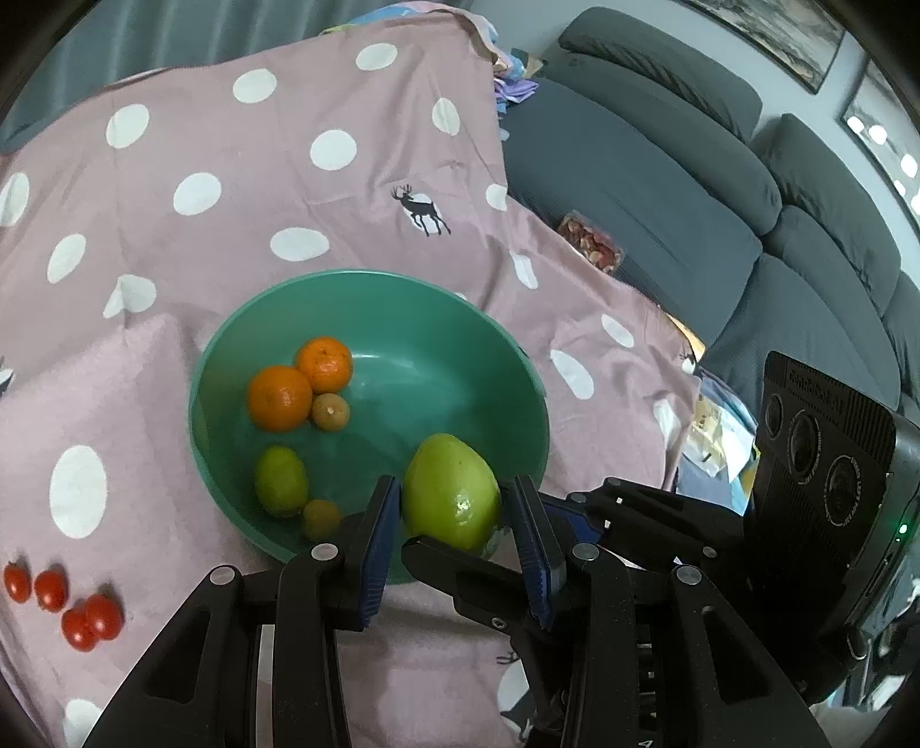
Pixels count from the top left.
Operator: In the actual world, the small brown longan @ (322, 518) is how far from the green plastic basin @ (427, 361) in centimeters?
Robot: Roughly 15.1 cm.
